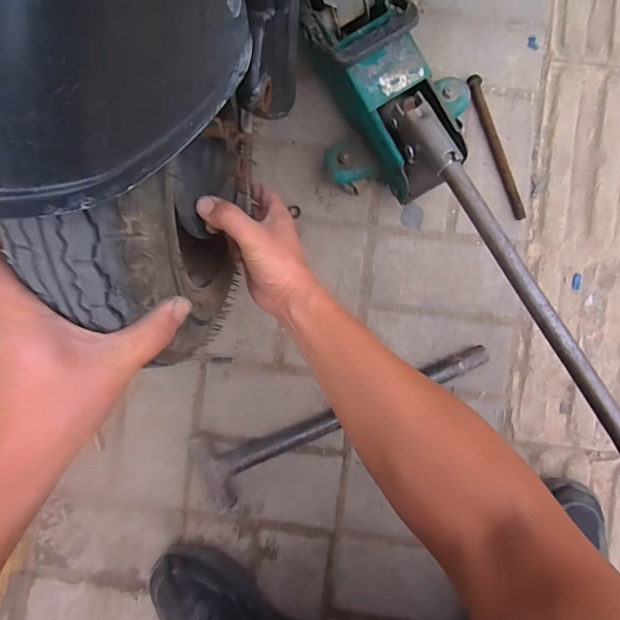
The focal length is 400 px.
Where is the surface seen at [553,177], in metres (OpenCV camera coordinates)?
(0.317, -0.172, 0.518)

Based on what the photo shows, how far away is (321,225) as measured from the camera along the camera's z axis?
20.66 inches

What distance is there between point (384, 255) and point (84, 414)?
39.9cm

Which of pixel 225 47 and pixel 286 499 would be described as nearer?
pixel 225 47

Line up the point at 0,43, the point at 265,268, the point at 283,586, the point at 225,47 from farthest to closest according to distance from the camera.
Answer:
the point at 283,586, the point at 265,268, the point at 225,47, the point at 0,43

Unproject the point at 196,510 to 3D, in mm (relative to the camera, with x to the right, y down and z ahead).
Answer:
(-148, 262, 519)

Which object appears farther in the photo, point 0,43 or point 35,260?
point 35,260

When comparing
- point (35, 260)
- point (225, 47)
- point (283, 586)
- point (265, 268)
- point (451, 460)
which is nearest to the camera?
point (35, 260)

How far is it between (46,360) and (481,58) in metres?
0.60

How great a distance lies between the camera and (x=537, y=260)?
1.698 feet

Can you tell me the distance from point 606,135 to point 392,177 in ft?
1.01

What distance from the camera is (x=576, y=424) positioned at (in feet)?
1.67

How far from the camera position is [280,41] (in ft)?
0.87

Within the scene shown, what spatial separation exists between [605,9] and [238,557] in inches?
33.94

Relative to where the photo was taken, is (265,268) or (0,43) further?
(265,268)

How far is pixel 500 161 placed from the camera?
0.51 meters

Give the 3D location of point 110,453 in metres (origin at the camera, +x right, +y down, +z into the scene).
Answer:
(-0.261, 0.188, 0.520)

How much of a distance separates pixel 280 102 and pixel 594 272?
0.46m

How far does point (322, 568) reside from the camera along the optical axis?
51.3 centimetres

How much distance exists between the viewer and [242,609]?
463mm

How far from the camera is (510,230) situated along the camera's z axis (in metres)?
0.51

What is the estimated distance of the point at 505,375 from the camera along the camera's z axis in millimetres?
517

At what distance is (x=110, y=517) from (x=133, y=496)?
4.1cm
